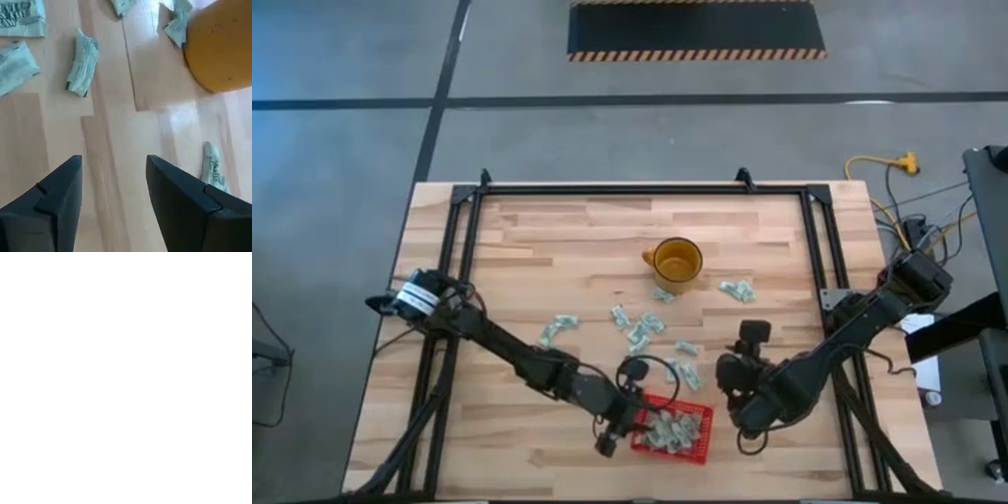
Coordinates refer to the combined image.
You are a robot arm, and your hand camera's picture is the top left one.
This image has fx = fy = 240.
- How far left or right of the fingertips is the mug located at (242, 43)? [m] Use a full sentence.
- The arm's lateral step to align the jaws with the mug located at (242, 43) is 0.117 m right.
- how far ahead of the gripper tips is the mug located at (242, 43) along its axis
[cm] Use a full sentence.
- In the pointing direction, the distance still to close between the jaws and the mug located at (242, 43) is 12.2 cm.
